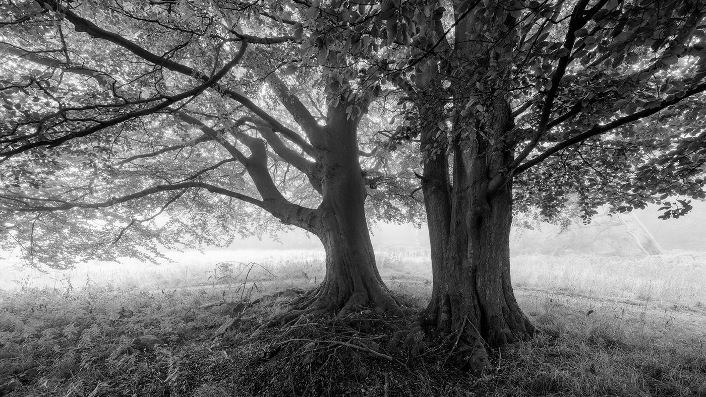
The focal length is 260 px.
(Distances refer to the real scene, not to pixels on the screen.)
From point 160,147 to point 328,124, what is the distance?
5.36m

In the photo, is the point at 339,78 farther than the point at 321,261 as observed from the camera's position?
No

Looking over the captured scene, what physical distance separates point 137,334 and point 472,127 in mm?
5987

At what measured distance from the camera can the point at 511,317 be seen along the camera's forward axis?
12.7 ft

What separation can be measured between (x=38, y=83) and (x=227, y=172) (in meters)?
6.68

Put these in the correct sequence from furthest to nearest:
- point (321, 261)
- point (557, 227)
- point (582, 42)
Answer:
point (557, 227) → point (321, 261) → point (582, 42)

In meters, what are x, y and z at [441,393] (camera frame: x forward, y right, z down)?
(2.90, 0.99, 2.20)

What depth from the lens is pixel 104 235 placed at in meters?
8.27

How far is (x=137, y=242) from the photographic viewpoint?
8.96m

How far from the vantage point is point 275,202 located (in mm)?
6812

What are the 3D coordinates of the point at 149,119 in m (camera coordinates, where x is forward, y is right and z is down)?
(5.51, -4.34, -1.68)

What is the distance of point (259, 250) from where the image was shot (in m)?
37.6

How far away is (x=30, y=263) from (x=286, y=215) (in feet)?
25.8

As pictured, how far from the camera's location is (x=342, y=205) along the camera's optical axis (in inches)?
229

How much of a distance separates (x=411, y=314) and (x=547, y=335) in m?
2.07

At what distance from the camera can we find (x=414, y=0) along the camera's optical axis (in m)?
1.56

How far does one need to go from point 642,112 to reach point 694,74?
1360 millimetres

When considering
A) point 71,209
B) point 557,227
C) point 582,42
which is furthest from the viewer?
point 557,227

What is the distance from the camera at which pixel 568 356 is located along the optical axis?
333cm

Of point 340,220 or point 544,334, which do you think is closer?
point 544,334

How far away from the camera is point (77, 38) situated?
15.2 ft

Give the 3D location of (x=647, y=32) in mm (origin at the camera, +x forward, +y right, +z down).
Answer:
(1553, 1768, -998)

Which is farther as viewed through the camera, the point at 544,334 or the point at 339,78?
the point at 544,334
